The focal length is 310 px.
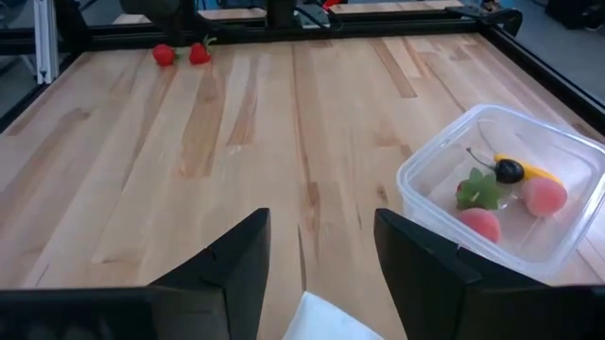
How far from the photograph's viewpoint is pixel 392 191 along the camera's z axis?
11.89 inches

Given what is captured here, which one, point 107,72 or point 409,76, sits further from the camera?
point 107,72

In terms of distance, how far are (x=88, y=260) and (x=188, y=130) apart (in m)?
0.177

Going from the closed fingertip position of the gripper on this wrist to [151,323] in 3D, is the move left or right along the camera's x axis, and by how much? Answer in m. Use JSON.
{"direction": "left", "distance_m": 0.028}

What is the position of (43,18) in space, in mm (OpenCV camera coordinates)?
(-397, -230, 470)

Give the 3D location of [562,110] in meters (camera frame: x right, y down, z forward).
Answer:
(0.335, -0.072, 0.389)

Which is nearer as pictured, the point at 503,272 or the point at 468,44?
the point at 503,272

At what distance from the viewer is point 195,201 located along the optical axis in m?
0.297

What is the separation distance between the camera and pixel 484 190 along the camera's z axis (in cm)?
25.6

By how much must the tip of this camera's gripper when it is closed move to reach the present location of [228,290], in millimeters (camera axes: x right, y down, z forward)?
(-25, 5, -50)

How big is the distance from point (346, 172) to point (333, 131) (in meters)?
0.068

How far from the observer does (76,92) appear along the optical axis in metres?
0.448

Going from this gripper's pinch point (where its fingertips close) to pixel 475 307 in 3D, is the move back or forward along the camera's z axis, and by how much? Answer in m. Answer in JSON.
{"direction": "back", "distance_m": 0.052}

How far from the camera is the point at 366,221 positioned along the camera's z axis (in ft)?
0.910

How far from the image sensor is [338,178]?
1.033 ft

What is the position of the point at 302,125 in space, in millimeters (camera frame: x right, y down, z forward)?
(3, -52, 380)

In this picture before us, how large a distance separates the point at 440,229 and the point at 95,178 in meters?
0.337

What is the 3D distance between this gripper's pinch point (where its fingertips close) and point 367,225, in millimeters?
176

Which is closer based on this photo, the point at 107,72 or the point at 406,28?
the point at 107,72

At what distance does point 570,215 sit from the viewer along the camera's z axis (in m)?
0.276

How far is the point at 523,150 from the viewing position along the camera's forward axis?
0.316 meters

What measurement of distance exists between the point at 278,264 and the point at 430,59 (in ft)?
1.377

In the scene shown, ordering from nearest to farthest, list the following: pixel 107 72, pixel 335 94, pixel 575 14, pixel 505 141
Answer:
pixel 505 141 < pixel 335 94 < pixel 107 72 < pixel 575 14

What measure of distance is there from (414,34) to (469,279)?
0.597m

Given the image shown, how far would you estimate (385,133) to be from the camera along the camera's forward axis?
36.4 centimetres

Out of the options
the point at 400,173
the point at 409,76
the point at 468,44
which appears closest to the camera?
the point at 400,173

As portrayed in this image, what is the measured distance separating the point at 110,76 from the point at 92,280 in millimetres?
361
